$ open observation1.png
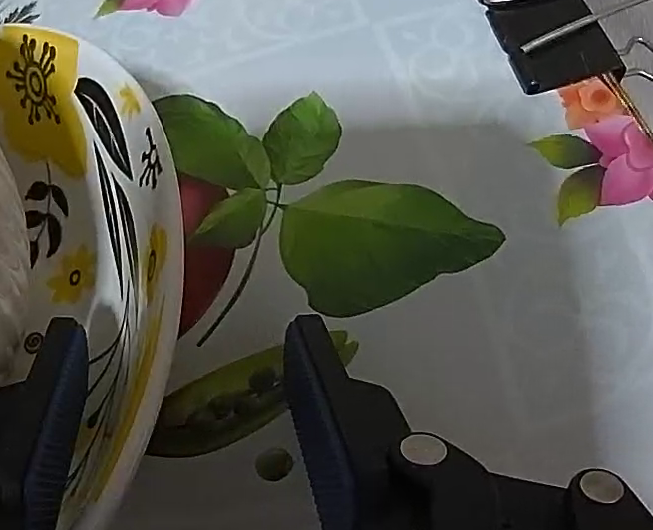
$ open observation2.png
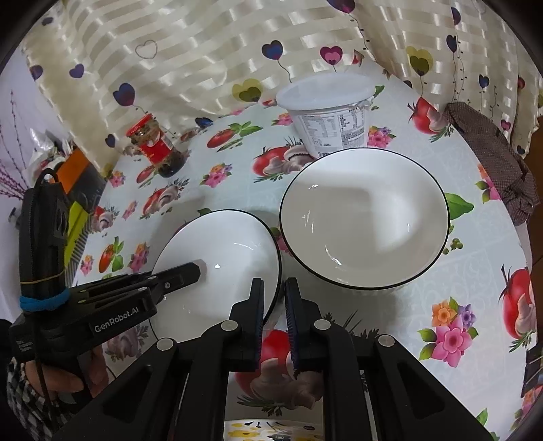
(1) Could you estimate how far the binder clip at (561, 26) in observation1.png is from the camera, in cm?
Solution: 16.2 cm.
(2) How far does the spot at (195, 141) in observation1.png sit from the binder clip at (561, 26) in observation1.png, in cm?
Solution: 11.4 cm.
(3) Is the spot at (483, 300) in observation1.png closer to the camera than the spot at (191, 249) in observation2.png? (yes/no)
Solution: Yes.
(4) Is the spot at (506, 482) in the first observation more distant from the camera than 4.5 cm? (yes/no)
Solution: Yes.
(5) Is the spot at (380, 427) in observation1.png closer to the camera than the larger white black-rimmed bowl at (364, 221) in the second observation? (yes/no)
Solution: Yes.
